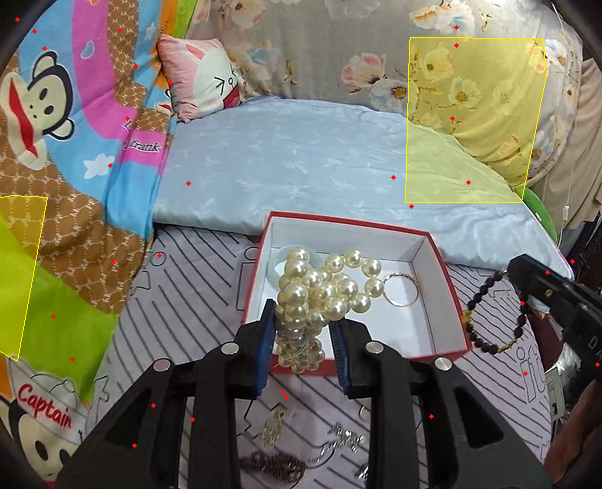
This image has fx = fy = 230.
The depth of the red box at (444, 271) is 0.252 metres.
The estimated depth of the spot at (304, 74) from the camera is 0.784 metres.
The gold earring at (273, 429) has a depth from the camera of 0.165 metres.
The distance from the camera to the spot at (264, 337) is 0.088 metres.
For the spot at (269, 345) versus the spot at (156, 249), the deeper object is the spot at (156, 249).
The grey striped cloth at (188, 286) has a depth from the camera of 0.267 metres.
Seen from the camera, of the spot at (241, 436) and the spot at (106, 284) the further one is the spot at (106, 284).
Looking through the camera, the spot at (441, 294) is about 0.250 metres away.
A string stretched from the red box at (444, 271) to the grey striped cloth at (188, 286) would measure 0.325 metres.
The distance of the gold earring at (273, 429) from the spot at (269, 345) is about 0.151 metres.
